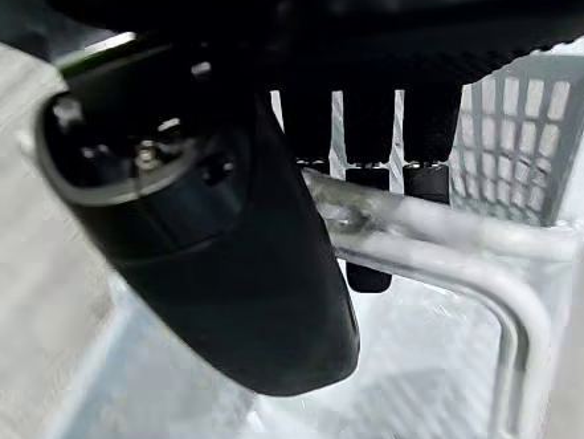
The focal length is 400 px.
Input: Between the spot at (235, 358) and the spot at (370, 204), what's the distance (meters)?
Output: 0.053 m.
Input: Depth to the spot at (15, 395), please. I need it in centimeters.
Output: 64.4 cm.
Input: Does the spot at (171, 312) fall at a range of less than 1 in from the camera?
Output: No.
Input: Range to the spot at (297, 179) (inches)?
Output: 2.5 in.
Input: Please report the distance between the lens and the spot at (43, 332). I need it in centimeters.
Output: 68.7 cm.
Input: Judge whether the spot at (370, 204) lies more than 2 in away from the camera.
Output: Yes.
